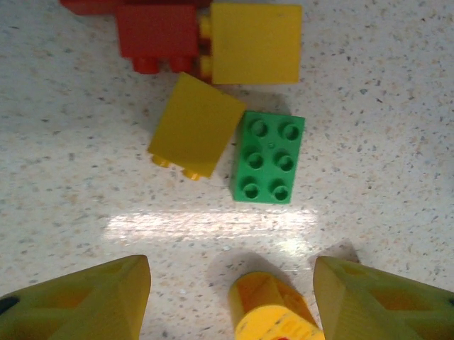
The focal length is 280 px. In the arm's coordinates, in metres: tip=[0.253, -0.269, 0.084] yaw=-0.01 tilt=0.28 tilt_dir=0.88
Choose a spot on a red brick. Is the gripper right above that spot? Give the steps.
Red brick: pixel (157, 32)
Where the gripper would land: (209, 195)
Gap right in the image ~ -0.022 m
Gap up in the image ~ 0.083 m
Image right, in the arm's axes = (cos(yaw), sin(yaw)) = (cos(-0.01), sin(-0.01)) = (1.000, -0.010)
Image up, in the arm's axes = (-sin(yaw), cos(yaw)) = (0.010, 1.000)
Move = gap right * image right + gap up * image up = -0.022 * (1.000, -0.010) + 0.083 * (0.010, 1.000) = (-0.021, 0.083) m
Goal = tip + move = (0.253, -0.269) + (-0.021, 0.083) = (0.232, -0.186) m
Distance to move = sqrt((-0.021)**2 + 0.083**2) = 0.086 m
Lined up (within 0.02 m)? 0.086 >= 0.02, so no
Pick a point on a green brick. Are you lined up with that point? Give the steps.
Green brick: pixel (269, 157)
Where the gripper would land: (209, 195)
Gap right in the image ~ 0.030 m
Gap up in the image ~ 0.027 m
Image right, in the arm's axes = (cos(yaw), sin(yaw)) = (cos(-0.01), sin(-0.01)) = (1.000, -0.010)
Image up, in the arm's axes = (-sin(yaw), cos(yaw)) = (0.010, 1.000)
Move = gap right * image right + gap up * image up = 0.030 * (1.000, -0.010) + 0.027 * (0.010, 1.000) = (0.030, 0.027) m
Goal = tip + move = (0.253, -0.269) + (0.030, 0.027) = (0.283, -0.242) m
Distance to move = sqrt(0.030**2 + 0.027**2) = 0.040 m
Lined up (within 0.02 m)? 0.040 >= 0.02, so no
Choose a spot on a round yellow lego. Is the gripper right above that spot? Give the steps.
Round yellow lego: pixel (273, 314)
Where the gripper would land: (209, 195)
Gap right in the image ~ 0.032 m
Gap up in the image ~ -0.062 m
Image right, in the arm's axes = (cos(yaw), sin(yaw)) = (cos(-0.01), sin(-0.01)) = (1.000, -0.010)
Image up, in the arm's axes = (-sin(yaw), cos(yaw)) = (0.010, 1.000)
Move = gap right * image right + gap up * image up = 0.032 * (1.000, -0.010) + (-0.062) * (0.010, 1.000) = (0.031, -0.062) m
Goal = tip + move = (0.253, -0.269) + (0.031, -0.062) = (0.284, -0.331) m
Distance to move = sqrt(0.031**2 + (-0.062)**2) = 0.069 m
Lined up (within 0.02 m)? 0.069 >= 0.02, so no
